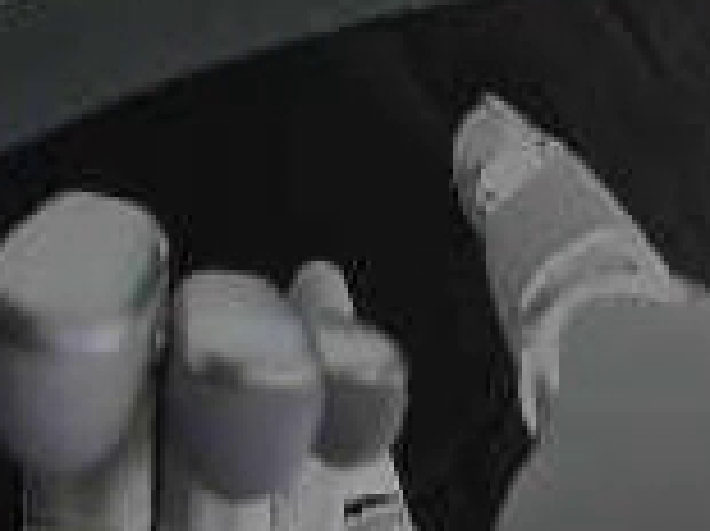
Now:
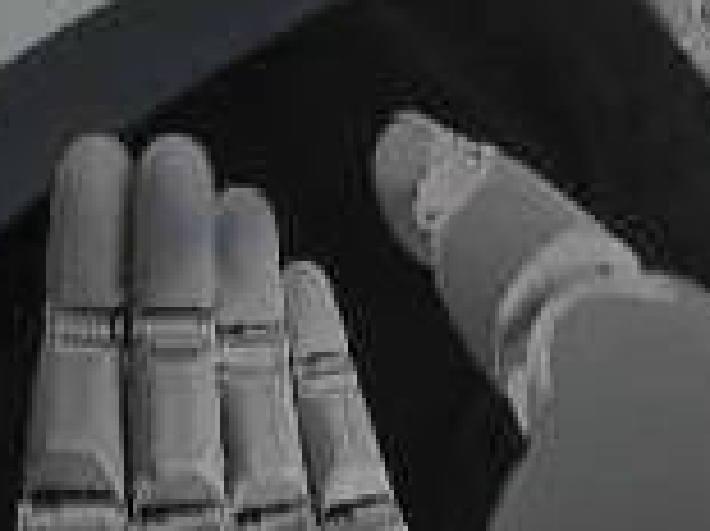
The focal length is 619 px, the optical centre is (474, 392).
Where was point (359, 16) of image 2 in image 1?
[360, 53]
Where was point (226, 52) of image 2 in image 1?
[215, 52]
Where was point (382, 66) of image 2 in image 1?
[372, 105]
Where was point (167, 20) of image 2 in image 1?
[159, 5]
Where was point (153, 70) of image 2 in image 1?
[140, 52]
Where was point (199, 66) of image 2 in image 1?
[186, 59]
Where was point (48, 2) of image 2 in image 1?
out of view
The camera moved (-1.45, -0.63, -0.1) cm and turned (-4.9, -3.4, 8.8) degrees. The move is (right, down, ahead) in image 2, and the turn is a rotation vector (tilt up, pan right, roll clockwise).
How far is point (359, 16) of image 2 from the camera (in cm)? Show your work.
In image 1: (360, 53)
Lens distortion: too large to triangulate
Depth by eye: about 79.3 cm
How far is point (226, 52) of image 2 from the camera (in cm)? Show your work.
In image 1: (215, 52)
Lens distortion: too large to triangulate
Depth by eye: about 32.7 cm
